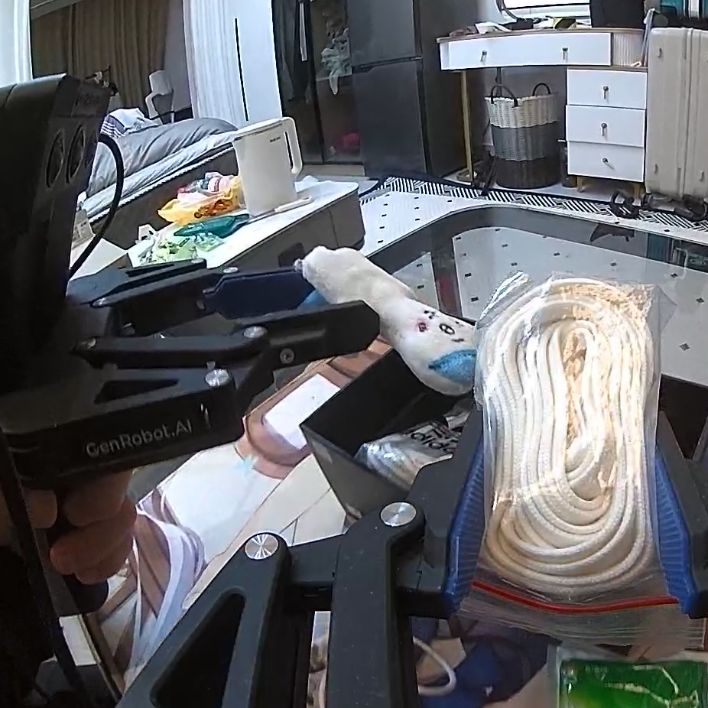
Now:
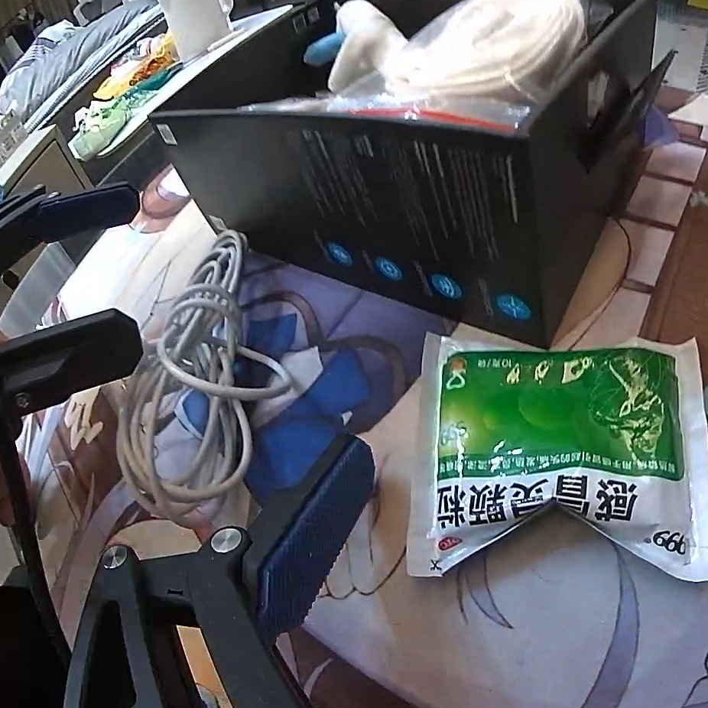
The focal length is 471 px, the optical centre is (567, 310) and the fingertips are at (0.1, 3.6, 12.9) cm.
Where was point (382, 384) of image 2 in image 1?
[513, 670]
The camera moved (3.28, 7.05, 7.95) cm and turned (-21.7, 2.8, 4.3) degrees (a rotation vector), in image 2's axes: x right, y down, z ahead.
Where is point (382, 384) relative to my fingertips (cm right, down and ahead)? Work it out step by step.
In image 1: (513, 670)
Lens distortion: significant, but it mostly cancels in the depth
With the camera's turn undone = (513, 670) rotated by (21.7, -2.8, -4.3) degrees = (517, 447)
Shift in x = 517 - 382 = 135 px
Pixels from centre = 517 - 567 = -50 px
Depth = (focal length * move right - pixels from centre * move ahead) / shift = (471 * 3.28 - (-50) * 7.95) / 135 = (1544.88 - (-397.5)) / 135 = 1942.38 / 135 = 14.4 cm
Right of the camera ≈ -6.0 cm
Down from the camera ≈ 2.4 cm
Offset = (right, down, depth) - fingertips = (-6.0, 2.4, 14.4) - (0.1, 3.6, 12.9) = (-6.1, -1.2, 1.5) cm
Would closing now pinch that exact spot? no
